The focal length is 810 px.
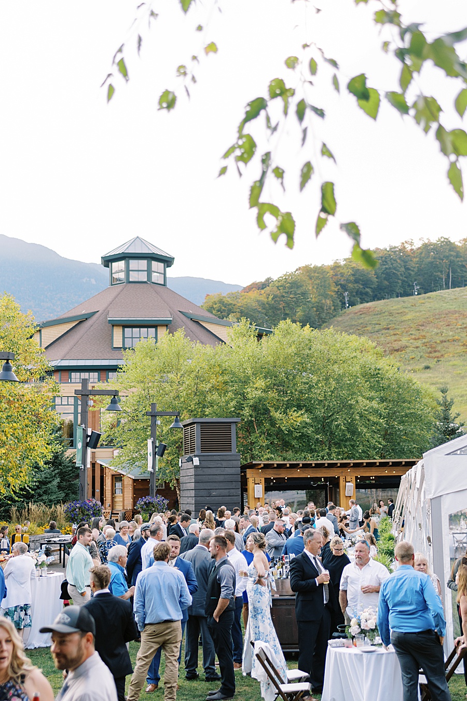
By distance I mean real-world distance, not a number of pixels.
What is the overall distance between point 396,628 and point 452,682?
3.26 metres

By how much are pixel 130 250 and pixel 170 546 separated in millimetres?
62930

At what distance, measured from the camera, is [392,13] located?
2433 mm

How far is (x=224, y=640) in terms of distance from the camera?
9.57m

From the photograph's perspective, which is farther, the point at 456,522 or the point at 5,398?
the point at 5,398

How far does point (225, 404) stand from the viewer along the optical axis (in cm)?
4061

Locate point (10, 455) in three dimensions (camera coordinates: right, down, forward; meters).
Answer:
(-8.08, 3.79, 29.39)

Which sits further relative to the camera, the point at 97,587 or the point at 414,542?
the point at 414,542

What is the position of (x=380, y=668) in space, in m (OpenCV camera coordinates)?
(1.50, 3.24, 8.06)

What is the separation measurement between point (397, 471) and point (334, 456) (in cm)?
652

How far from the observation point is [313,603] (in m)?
9.21

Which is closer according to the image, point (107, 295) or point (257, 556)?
point (257, 556)

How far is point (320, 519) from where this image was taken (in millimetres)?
17068

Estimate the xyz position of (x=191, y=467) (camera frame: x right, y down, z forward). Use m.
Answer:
(-1.50, 4.16, 28.63)

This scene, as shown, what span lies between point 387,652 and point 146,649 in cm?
269

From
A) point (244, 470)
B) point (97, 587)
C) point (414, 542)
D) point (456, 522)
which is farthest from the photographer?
point (244, 470)

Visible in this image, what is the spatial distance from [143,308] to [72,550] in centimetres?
5507

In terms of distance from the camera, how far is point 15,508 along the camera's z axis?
3764 centimetres

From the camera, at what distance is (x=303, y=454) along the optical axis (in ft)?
135

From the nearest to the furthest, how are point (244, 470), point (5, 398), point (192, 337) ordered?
point (5, 398) → point (244, 470) → point (192, 337)

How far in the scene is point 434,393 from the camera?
6891 cm

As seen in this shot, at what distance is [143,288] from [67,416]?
1360 centimetres

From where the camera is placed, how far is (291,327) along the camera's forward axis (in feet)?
149
